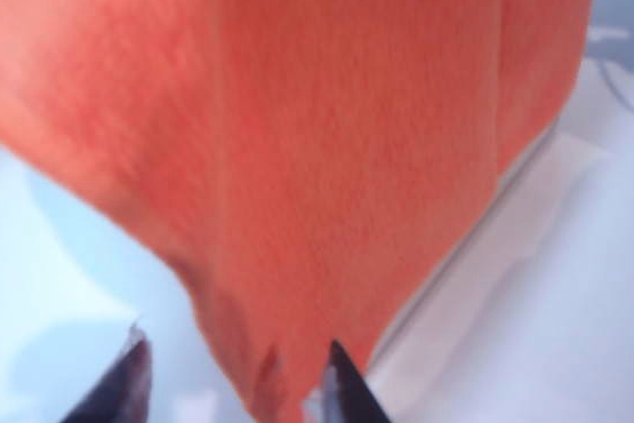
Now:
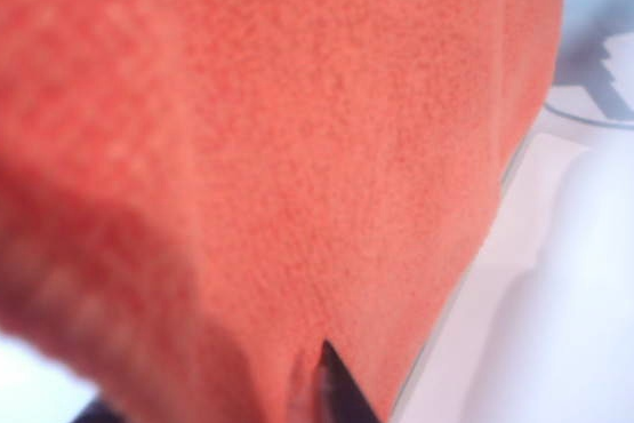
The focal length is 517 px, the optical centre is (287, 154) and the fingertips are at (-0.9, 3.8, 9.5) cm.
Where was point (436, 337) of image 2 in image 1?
[431, 298]
